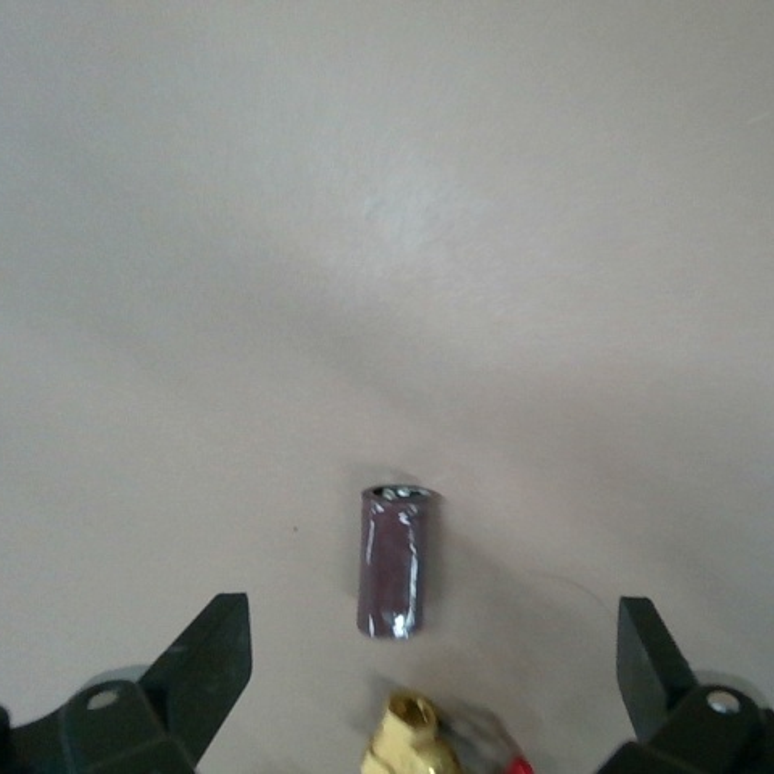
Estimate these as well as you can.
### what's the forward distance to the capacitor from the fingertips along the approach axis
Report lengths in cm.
10.0 centimetres.

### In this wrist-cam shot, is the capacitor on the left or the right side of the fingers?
left

